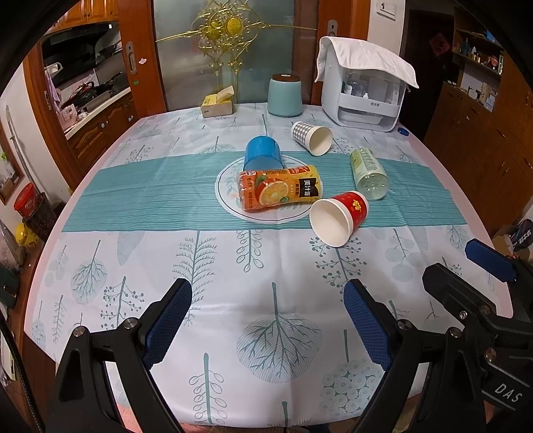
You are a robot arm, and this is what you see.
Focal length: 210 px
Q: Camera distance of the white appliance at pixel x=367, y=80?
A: 43.3 cm from the camera.
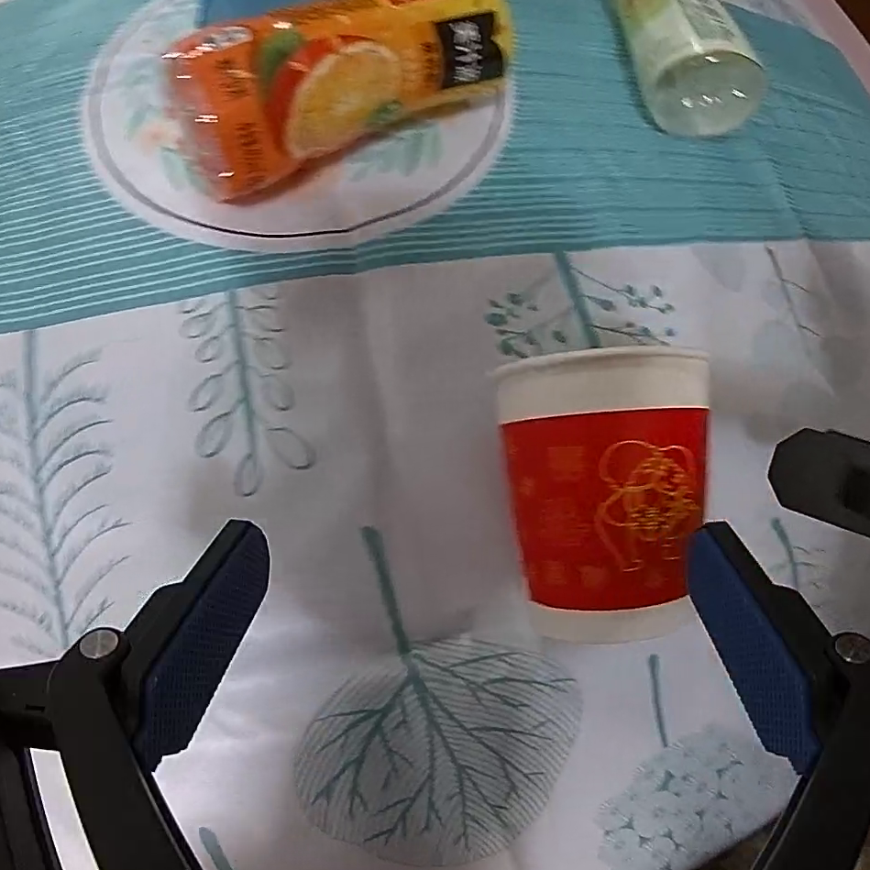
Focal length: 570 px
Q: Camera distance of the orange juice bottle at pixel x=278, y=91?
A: 14.8 cm from the camera.
